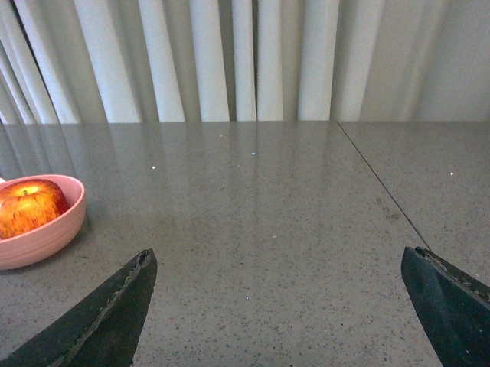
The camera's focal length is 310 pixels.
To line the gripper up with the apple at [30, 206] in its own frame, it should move 9 inches left and 4 inches down.
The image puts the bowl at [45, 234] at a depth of 12 inches.
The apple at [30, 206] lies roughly 13 inches from the fingertips.
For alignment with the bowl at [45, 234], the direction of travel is left.
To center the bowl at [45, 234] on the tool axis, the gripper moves 8 inches left and 5 inches down.
